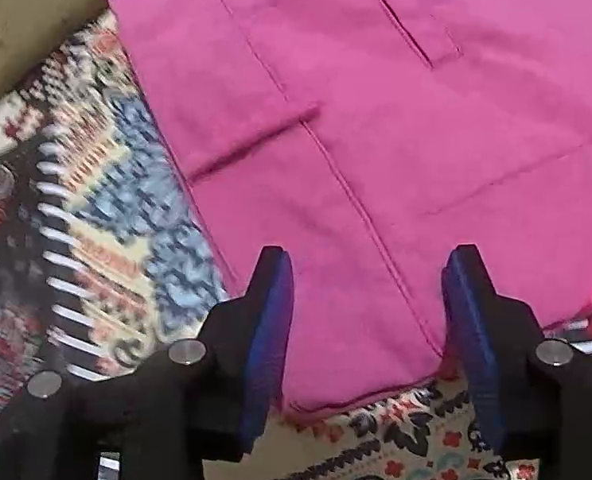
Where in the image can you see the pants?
(430,135)

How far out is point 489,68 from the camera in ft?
0.55

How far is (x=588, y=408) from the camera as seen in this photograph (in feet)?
0.21

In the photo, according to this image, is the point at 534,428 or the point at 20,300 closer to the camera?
the point at 534,428

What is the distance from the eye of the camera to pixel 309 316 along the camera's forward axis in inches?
5.41

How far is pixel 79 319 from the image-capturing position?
152 mm

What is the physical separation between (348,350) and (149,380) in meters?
0.07

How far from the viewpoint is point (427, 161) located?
5.87 inches

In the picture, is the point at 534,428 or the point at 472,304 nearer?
the point at 534,428

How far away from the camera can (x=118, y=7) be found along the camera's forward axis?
0.18 meters

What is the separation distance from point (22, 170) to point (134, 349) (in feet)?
0.41

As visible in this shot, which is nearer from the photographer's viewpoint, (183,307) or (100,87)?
(183,307)

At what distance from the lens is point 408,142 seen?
0.15 metres

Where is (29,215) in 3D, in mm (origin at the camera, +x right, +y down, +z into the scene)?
(-105, -4, 172)

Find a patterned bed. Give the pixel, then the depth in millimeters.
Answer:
(64, 230), 164 millimeters

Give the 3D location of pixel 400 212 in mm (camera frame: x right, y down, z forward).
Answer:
(31, -8, 143)

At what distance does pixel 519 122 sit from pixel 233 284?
0.369 ft

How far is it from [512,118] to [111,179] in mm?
150

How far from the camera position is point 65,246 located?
0.16m
